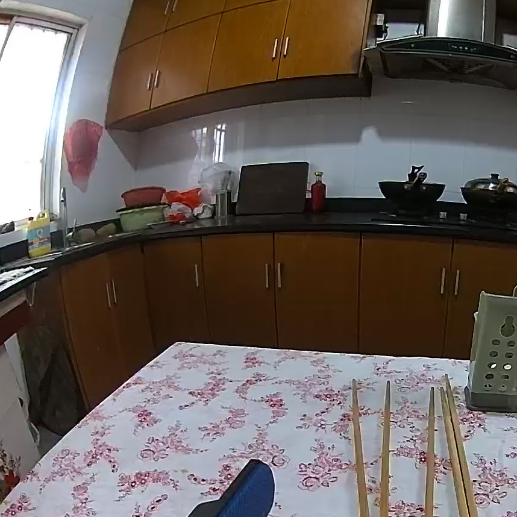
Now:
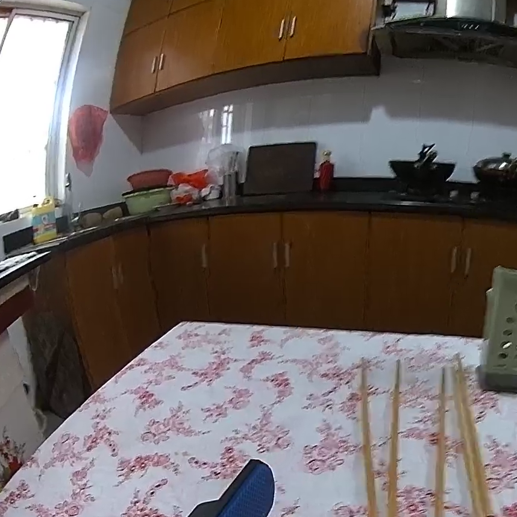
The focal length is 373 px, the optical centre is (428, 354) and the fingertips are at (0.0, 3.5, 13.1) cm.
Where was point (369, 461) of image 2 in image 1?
[361, 479]
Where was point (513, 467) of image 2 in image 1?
[499, 483]
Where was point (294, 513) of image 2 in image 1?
out of view
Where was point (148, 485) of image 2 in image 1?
[149, 500]
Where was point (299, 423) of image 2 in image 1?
[294, 442]
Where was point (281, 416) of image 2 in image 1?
[276, 435]
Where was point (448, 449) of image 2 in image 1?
[437, 466]
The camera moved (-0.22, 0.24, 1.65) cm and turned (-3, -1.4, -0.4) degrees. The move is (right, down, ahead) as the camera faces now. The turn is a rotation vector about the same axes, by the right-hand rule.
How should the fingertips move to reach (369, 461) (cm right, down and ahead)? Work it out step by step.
Match in image 1: (361, 479)
Lens distortion: small
Without the rotation = (361, 479) rotated by (3, 1.4, 0.4) degrees = (371, 457)
Disparity in y = 457 − 461 = -4 px, too small to triangulate
Depth by eye ≈ 30.7 cm
Right of the camera ≈ -5.1 cm
Down from the camera ≈ 9.2 cm
From the fingertips = (right, down, depth) − fingertips = (-5.1, 9.2, 30.7) − (0.0, 3.5, 13.1) = (-5.1, 5.7, 17.6) cm
If I closed now, would that point be between the fingertips? no
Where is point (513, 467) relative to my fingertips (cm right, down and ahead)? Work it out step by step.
Match in image 1: (499, 483)
Lens distortion: small
Without the rotation = (499, 483) rotated by (3, 1.4, 0.4) degrees = (506, 463)
Disparity in x = 506 − 513 = -7 px, too small to triangulate
Depth by eye ≈ 31.2 cm
Right of the camera ≈ 7.4 cm
Down from the camera ≈ 10.0 cm
From the fingertips = (right, down, depth) − fingertips = (7.4, 10.0, 31.2) − (0.0, 3.5, 13.1) = (7.4, 6.5, 18.1) cm
If I closed now, would that point be between the fingertips? no
